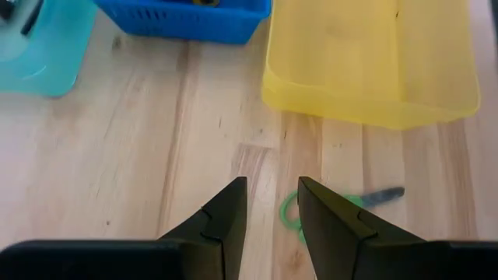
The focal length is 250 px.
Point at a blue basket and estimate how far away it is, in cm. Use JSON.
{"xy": [223, 23], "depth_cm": 22.4}
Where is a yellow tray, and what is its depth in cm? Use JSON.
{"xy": [370, 58], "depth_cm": 29.0}
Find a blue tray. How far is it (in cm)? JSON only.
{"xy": [39, 72], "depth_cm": 18.4}
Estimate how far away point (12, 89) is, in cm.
21.1
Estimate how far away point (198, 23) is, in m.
0.226
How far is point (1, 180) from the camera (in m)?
0.206
